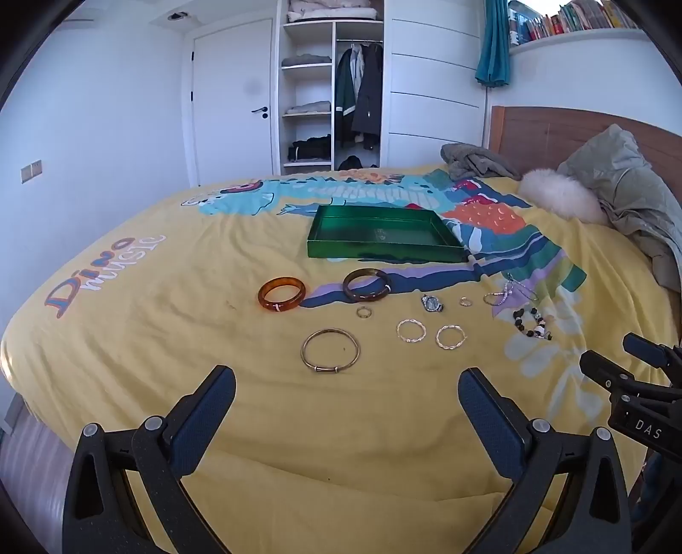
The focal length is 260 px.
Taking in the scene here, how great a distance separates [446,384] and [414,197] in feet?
2.354

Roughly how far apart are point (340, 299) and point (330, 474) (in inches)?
9.96

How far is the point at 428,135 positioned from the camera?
1499 millimetres

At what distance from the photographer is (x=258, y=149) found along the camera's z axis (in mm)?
2067

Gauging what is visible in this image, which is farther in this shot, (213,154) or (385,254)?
(213,154)

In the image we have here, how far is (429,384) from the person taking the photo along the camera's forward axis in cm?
26.8

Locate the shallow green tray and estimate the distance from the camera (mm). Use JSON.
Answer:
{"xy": [385, 232], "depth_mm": 591}

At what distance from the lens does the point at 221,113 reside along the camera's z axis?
1.836 m

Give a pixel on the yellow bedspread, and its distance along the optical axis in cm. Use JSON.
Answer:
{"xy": [149, 362], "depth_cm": 25.9}

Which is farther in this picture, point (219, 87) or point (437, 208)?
point (219, 87)

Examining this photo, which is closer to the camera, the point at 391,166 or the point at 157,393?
the point at 157,393

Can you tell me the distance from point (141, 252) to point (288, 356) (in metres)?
0.542

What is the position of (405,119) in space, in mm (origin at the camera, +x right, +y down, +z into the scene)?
(385, -1138, 1445)

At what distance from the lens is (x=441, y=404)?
246mm

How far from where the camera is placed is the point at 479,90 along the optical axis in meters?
1.253

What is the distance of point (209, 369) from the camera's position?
0.890ft

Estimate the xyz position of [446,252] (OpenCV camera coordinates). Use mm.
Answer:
(191, -73, 476)

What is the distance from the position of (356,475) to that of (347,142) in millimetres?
1976

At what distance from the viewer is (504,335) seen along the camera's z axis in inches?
12.30
